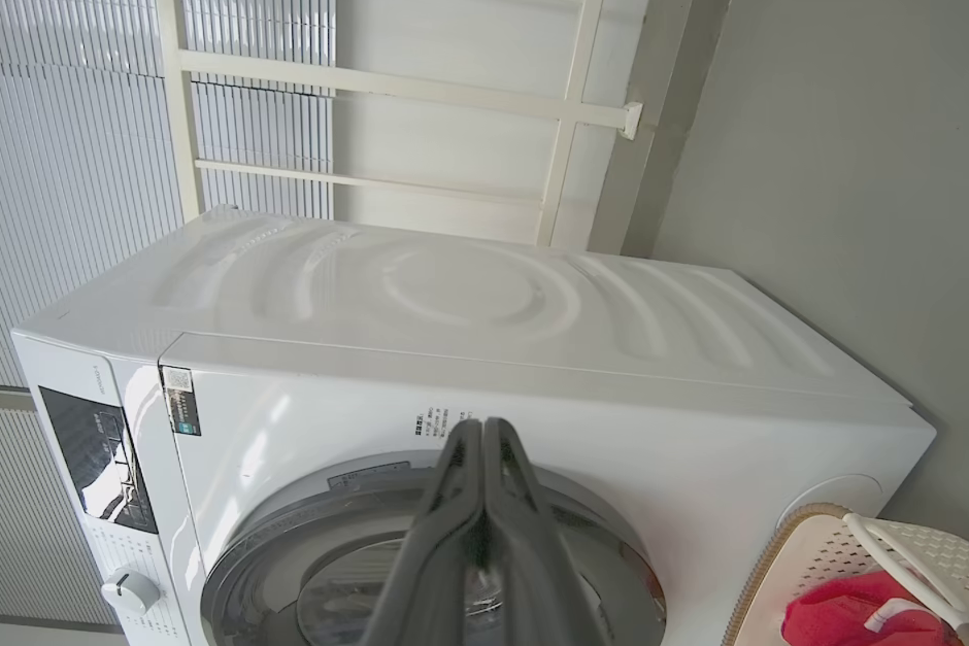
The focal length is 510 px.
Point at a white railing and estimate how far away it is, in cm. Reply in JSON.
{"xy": [566, 108], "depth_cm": 109.1}
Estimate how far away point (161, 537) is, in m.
0.498
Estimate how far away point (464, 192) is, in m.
1.214
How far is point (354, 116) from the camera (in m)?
1.150
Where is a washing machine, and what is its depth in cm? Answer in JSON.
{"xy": [259, 371], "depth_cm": 40.6}
